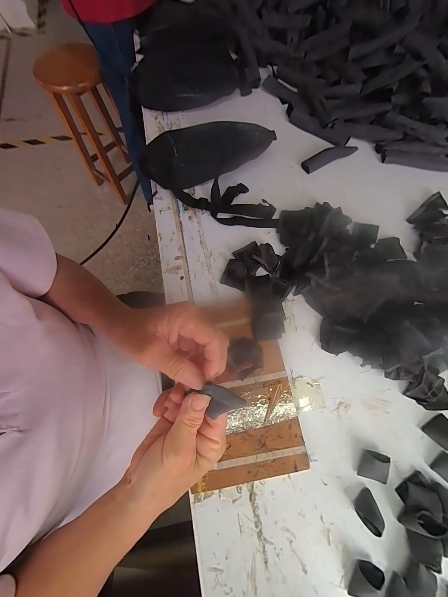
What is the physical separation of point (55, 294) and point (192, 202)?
1.010 ft

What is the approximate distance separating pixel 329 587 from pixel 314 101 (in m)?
0.900

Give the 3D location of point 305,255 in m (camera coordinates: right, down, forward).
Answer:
(0.151, -0.079, 0.412)

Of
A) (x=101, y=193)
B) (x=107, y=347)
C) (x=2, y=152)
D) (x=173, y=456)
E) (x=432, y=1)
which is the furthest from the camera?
(x=2, y=152)

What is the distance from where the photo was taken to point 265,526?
0.317 meters

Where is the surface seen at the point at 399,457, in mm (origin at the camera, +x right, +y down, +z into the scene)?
(269, 244, 342)

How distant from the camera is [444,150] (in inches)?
20.04

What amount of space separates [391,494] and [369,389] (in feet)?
0.469

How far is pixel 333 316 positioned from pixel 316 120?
51.2 centimetres

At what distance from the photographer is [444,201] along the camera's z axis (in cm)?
49.0

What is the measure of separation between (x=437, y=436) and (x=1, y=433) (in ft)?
1.774

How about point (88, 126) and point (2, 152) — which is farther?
point (2, 152)

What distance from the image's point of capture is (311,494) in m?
0.328

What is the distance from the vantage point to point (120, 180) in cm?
139.5

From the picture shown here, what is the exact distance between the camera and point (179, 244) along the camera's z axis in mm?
458

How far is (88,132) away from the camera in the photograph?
1.081 meters

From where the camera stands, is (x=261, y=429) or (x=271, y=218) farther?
(x=271, y=218)

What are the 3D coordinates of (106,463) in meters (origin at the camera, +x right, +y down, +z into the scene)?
(-0.147, 0.206, 0.279)

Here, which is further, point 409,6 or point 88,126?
point 88,126

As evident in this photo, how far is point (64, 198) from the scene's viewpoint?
146.3 centimetres

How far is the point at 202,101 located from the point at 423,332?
743mm

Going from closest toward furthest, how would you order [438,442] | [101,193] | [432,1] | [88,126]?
[438,442] → [432,1] → [88,126] → [101,193]

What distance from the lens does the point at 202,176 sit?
486 millimetres
